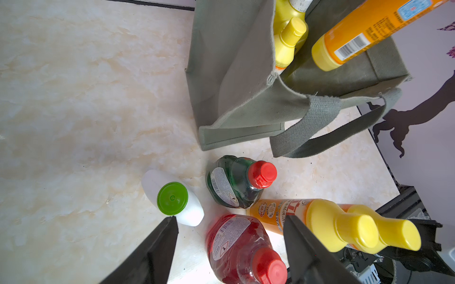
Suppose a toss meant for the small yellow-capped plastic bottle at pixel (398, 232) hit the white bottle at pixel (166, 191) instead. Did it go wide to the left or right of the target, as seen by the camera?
Left.
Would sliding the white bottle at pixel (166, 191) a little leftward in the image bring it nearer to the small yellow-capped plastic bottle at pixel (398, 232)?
No.
